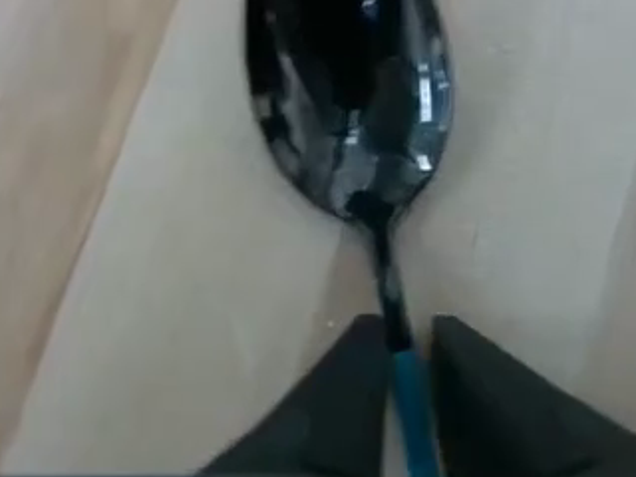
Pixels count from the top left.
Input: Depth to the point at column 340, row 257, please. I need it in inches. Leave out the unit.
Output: 4.3
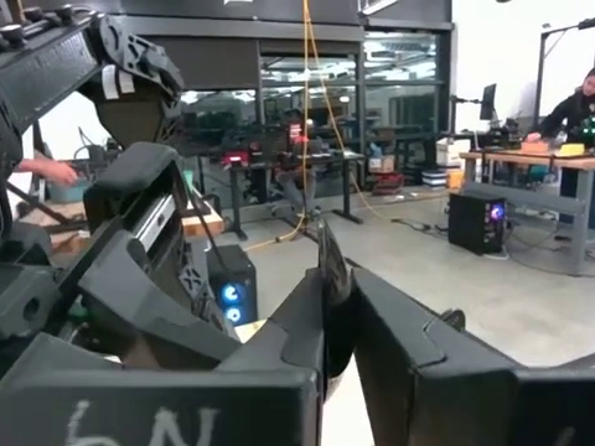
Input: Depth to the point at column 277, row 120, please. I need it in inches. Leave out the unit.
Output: 178.9
